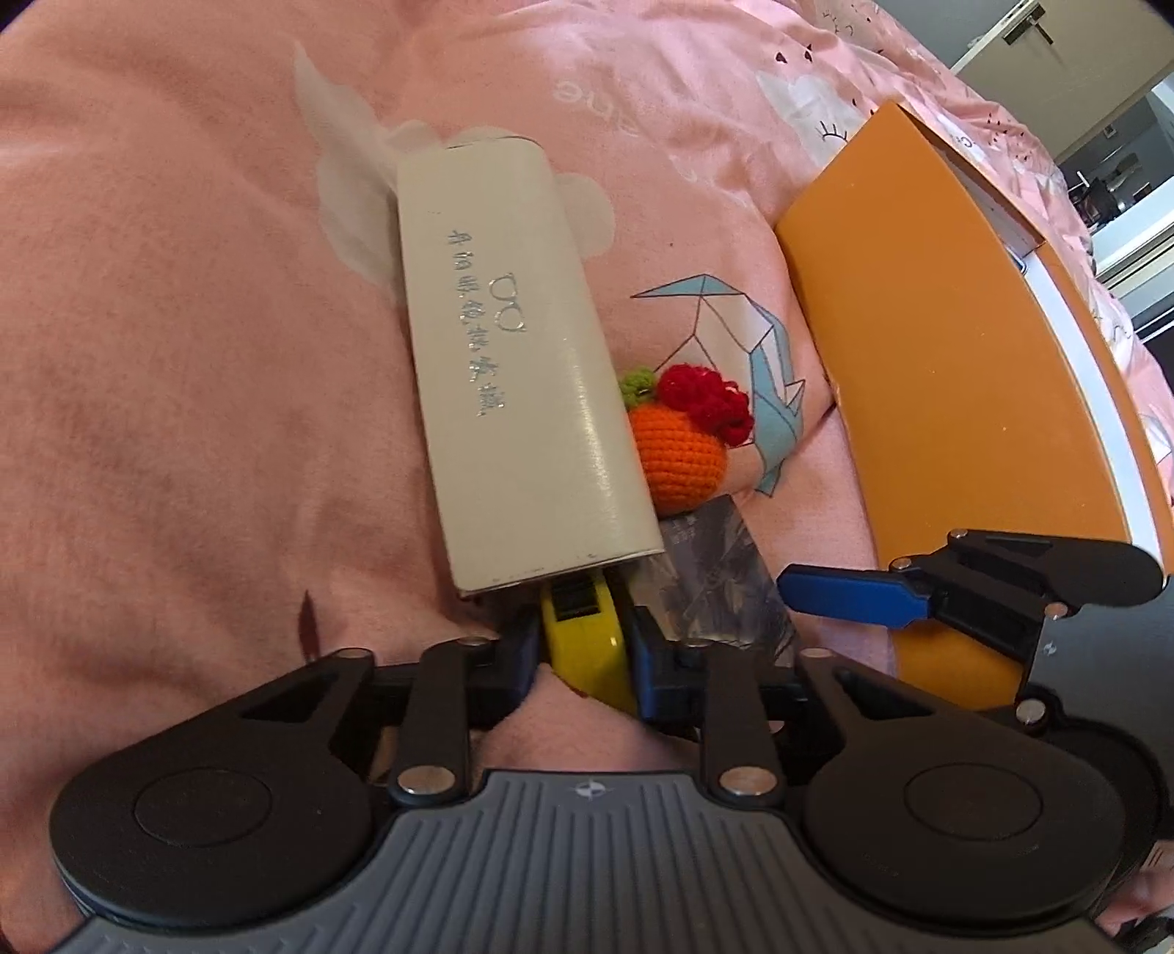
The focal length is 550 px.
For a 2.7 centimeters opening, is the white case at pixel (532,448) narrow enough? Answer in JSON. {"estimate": false}
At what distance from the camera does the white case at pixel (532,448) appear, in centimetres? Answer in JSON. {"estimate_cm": 14.6}
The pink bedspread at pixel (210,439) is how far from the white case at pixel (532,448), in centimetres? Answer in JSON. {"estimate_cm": 8.3}
